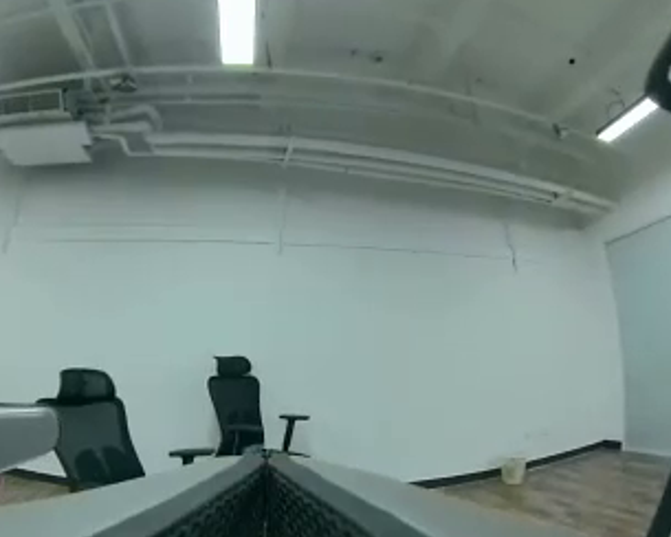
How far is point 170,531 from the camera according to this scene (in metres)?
0.06

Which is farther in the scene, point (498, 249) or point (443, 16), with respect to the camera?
point (498, 249)

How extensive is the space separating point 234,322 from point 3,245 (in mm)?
2332

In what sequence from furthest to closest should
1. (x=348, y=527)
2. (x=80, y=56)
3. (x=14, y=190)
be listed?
(x=14, y=190) > (x=80, y=56) > (x=348, y=527)

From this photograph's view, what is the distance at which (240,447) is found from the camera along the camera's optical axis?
6.205 feet

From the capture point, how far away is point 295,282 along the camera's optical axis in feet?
9.12

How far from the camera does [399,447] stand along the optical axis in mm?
2631

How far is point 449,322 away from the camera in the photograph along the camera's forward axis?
10.172ft

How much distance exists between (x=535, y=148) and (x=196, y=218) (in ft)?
13.05

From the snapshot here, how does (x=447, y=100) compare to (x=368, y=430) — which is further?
(x=447, y=100)

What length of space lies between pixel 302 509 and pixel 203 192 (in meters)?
3.03

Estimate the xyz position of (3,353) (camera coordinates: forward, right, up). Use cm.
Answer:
(185.9, -274.4, -68.8)

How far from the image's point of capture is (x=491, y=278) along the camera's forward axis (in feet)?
11.14

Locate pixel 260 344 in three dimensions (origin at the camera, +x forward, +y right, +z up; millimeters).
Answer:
(2542, -588, -609)

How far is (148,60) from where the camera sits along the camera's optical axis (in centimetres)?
230.6

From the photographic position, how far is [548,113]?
357.4 centimetres

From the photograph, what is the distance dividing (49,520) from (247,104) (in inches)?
121.29

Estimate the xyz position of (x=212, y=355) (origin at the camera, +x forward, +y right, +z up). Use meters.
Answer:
(2.401, -0.952, -0.683)

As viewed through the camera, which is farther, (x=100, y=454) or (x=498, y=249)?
(x=498, y=249)

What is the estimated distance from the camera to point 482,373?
3051mm

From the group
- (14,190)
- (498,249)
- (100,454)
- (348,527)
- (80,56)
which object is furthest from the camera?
(498,249)

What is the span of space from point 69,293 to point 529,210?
4947 millimetres

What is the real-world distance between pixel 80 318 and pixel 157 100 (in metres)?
1.95
